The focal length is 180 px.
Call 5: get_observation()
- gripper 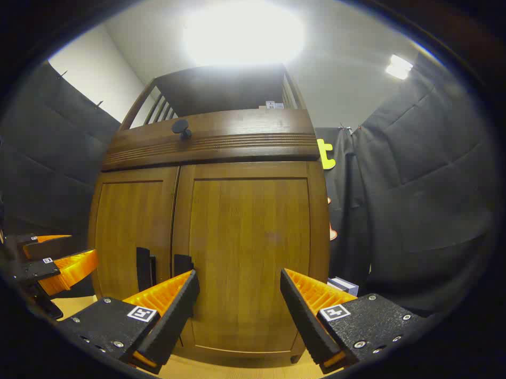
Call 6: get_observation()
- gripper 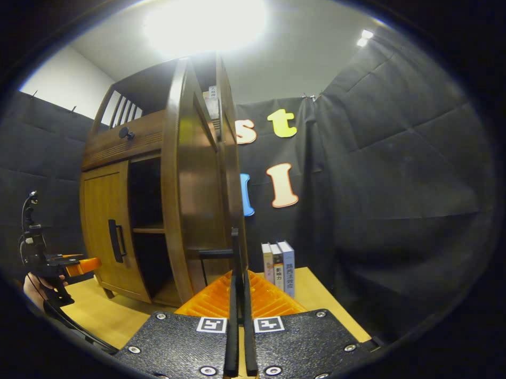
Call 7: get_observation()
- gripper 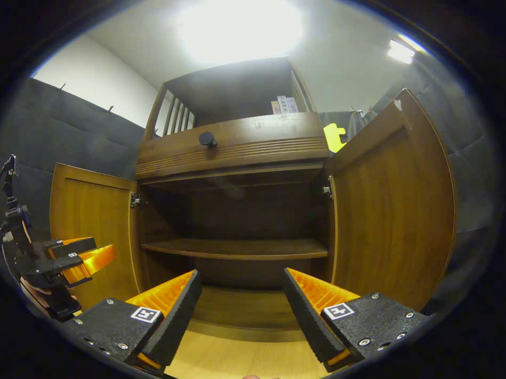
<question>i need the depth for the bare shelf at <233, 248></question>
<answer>I'd say 40.0 cm.</answer>
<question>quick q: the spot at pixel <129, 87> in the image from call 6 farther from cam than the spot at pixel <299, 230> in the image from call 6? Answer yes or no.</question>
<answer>No</answer>
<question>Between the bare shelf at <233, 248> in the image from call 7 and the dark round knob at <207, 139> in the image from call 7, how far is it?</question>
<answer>I'd say 29.8 cm.</answer>
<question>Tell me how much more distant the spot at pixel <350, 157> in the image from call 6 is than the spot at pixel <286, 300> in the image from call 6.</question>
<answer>My estimate is 64.4 cm.</answer>
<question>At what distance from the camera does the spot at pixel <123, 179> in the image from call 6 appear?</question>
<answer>Roughly 35.7 cm from the viewpoint.</answer>
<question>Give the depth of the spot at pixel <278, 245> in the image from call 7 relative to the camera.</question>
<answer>Depth: 42.8 cm.</answer>
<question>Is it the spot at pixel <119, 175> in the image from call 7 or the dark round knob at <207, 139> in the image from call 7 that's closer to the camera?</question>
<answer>Looks like the dark round knob at <207, 139> in the image from call 7.</answer>
